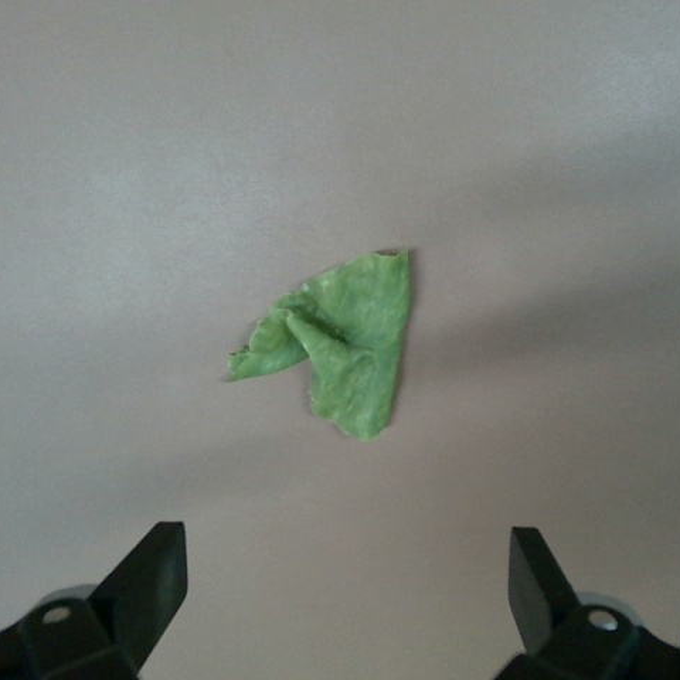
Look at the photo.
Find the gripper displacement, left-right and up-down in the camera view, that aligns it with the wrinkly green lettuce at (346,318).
The gripper is lined up with the wrinkly green lettuce at (346,318) once it moves 1.2 centimetres to the left and 6.5 centimetres up.
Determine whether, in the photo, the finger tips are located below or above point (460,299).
The finger tips appear below point (460,299) in the photo.
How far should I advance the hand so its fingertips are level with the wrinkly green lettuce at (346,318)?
The remaining forward travel before the fingers are even with the wrinkly green lettuce at (346,318) is 16.6 centimetres.
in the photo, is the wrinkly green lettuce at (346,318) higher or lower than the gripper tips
The wrinkly green lettuce at (346,318) is higher in the photo.
